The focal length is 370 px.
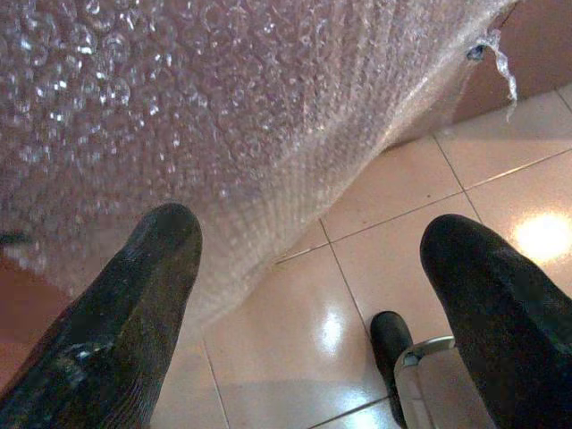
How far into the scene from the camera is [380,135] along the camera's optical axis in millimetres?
230

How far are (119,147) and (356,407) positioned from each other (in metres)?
0.63

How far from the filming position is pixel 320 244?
0.69 m

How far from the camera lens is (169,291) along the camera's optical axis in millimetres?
80

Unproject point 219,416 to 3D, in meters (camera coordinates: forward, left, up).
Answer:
(0.616, 0.119, -0.350)

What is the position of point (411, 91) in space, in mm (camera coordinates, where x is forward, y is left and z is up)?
(214, -73, 73)

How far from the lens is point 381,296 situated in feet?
2.16

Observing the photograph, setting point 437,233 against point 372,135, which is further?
point 372,135

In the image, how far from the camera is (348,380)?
62.2 cm

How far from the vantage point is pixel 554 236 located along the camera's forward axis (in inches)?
26.69

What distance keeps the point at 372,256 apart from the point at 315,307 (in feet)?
0.47

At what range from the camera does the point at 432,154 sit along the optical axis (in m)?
0.73

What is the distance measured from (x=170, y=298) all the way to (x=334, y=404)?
0.62 metres

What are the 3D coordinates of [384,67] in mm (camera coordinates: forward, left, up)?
(187, -50, 76)

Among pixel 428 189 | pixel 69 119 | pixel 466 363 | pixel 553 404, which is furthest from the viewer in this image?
pixel 428 189

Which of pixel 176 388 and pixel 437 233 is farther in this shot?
pixel 176 388

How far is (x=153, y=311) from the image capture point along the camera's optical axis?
0.233 feet

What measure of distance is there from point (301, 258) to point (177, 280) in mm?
604

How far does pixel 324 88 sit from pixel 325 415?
1.965ft

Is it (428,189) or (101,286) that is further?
(428,189)

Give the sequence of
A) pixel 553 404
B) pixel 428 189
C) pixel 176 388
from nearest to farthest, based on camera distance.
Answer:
pixel 553 404
pixel 176 388
pixel 428 189

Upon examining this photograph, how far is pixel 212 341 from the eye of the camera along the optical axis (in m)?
0.65
